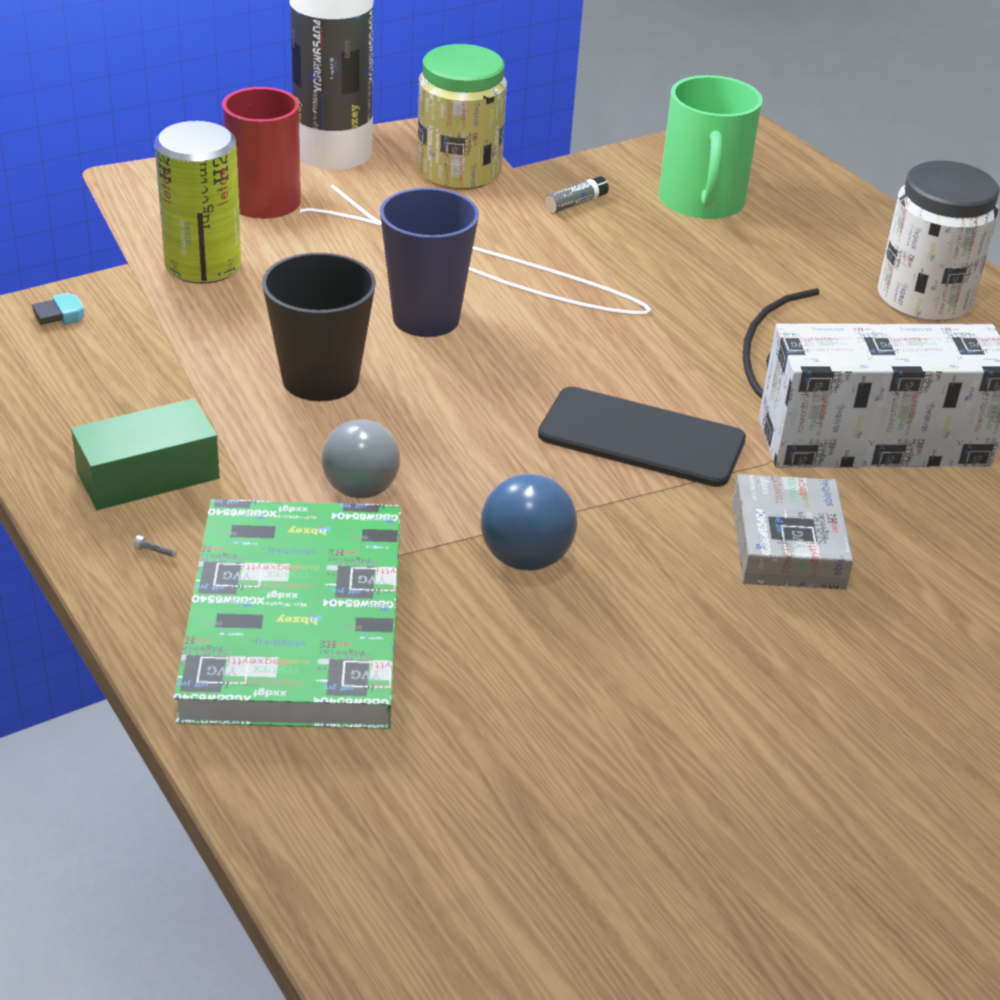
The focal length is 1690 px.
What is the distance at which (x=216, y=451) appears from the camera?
1.22 metres

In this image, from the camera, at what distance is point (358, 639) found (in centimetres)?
107.9

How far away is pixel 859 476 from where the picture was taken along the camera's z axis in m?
1.28

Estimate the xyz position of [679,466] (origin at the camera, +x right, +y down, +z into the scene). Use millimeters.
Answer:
(134, -25, 1262)

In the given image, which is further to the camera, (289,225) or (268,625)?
(289,225)

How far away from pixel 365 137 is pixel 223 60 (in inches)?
10.44

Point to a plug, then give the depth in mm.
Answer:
(59, 310), 1377 mm

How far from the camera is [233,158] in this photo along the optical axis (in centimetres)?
138.7

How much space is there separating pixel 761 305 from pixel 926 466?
24.3 cm

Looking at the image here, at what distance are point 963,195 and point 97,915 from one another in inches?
49.30

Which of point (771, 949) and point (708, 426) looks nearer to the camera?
point (771, 949)

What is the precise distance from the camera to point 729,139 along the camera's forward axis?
152.5 centimetres

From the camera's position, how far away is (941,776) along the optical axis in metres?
1.04

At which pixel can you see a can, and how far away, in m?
[199,201], 1.385 m

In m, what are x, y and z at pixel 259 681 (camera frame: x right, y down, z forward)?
(-0.149, 0.112, 1.045)

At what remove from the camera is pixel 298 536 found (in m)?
1.15

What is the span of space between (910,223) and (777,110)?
2.39m

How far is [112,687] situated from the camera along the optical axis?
1069 mm

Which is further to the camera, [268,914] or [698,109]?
[698,109]
